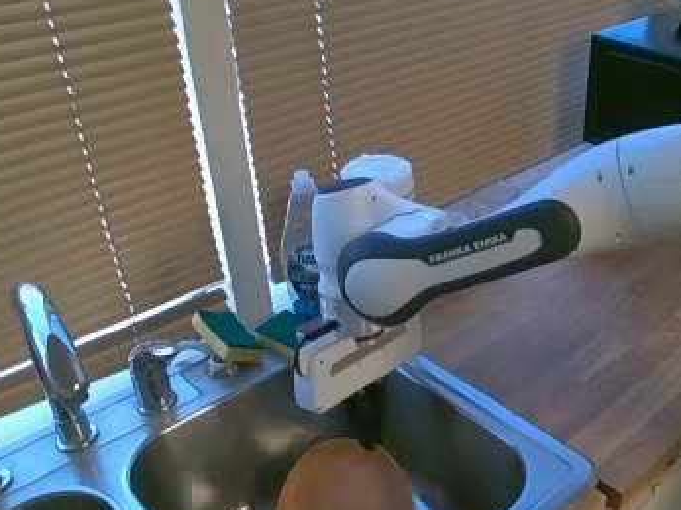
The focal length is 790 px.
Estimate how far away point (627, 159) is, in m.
0.754
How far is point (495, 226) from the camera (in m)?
0.758
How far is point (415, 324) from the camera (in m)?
1.027
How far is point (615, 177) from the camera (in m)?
0.754
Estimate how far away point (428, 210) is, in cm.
89.7
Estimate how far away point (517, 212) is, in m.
0.755
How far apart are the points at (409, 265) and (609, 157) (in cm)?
22.2
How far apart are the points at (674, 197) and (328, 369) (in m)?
0.436
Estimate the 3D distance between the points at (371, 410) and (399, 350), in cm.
8.4
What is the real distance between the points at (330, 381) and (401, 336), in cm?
12.9
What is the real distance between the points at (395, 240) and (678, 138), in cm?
29.1
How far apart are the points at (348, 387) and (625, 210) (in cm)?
40.0
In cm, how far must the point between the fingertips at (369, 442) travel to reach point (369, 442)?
1.7
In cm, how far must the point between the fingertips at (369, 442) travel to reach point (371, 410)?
4.9
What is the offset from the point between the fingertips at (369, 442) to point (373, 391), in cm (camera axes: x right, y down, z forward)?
0.7, -7.1, -2.6
